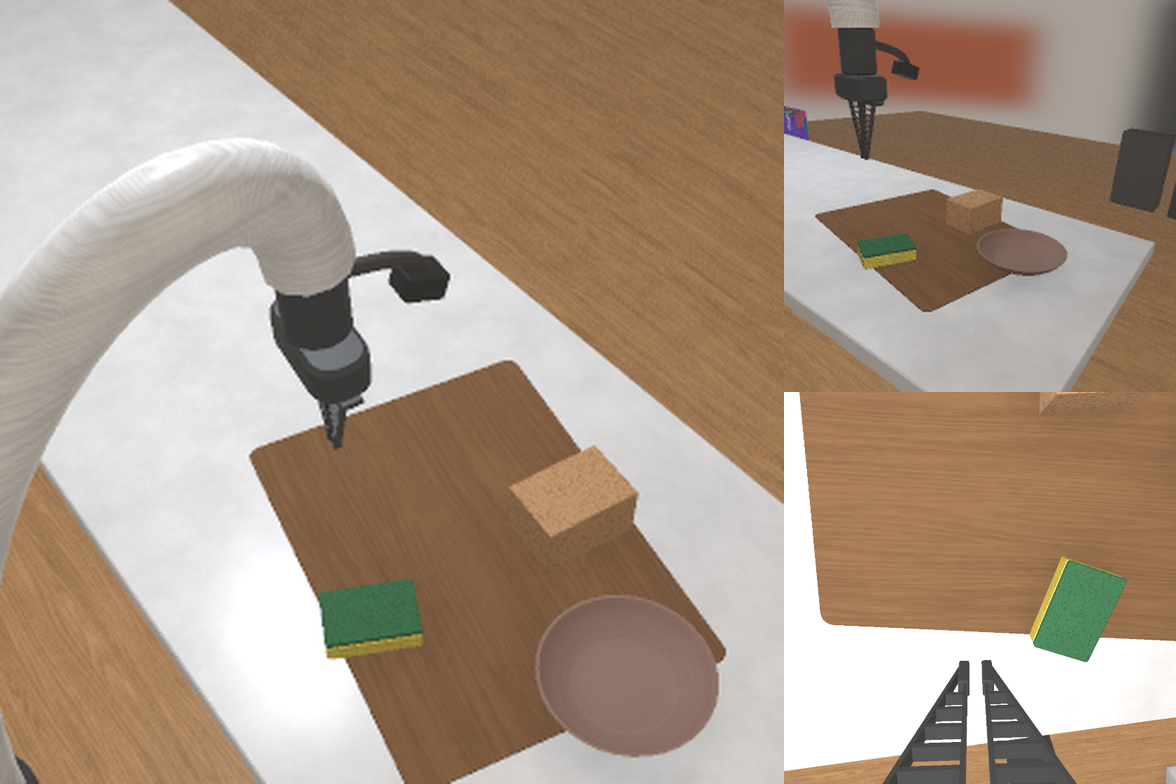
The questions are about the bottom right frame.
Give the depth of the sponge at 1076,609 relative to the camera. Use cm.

28.0 cm.

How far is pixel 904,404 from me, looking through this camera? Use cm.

25.3 cm.

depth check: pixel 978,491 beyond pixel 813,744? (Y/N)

N.

